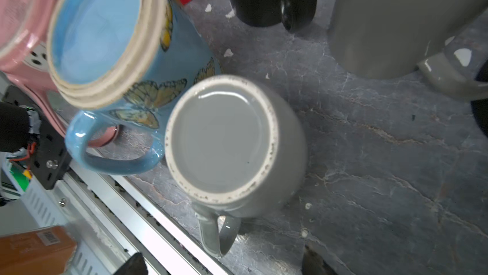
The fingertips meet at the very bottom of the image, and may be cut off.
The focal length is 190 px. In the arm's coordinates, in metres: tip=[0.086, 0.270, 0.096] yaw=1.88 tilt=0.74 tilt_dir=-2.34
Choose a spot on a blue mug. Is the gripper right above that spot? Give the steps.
Blue mug: at (129, 52)
Spot straight below the gripper: (259, 233)
Error right in the picture ≈ -0.034 m
Error up in the picture ≈ 0.095 m
Picture right, in the arm's axes = (cos(yaw), sin(yaw)) = (cos(1.88), sin(1.88)) = (-0.304, 0.953)
Picture up, in the arm's axes = (-sin(yaw), cos(yaw)) = (-0.953, -0.304)
Move = error right × picture right + error up × picture up = -0.034 × (-0.304, 0.953) + 0.095 × (-0.953, -0.304) = (-0.080, -0.061) m
Target = tip + move = (0.086, 0.270) + (-0.080, -0.061) = (0.006, 0.209) m
Length of the move = √((-0.080)² + (-0.061)²) = 0.101 m
Lined up (within 0.02 m)? 0.101 ≥ 0.02, so no
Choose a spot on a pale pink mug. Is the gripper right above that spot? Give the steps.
Pale pink mug: at (14, 10)
Spot straight below the gripper: (259, 233)
Error right in the picture ≈ -0.148 m
Error up in the picture ≈ 0.153 m
Picture right, in the arm's axes = (cos(yaw), sin(yaw)) = (cos(1.88), sin(1.88)) = (-0.304, 0.953)
Picture up, in the arm's axes = (-sin(yaw), cos(yaw)) = (-0.953, -0.304)
Move = error right × picture right + error up × picture up = -0.148 × (-0.304, 0.953) + 0.153 × (-0.953, -0.304) = (-0.101, -0.188) m
Target = tip + move = (0.086, 0.270) + (-0.101, -0.188) = (-0.015, 0.082) m
Length of the move = √((-0.101)² + (-0.188)²) = 0.213 m
Lined up (within 0.02 m)? 0.213 ≥ 0.02, so no
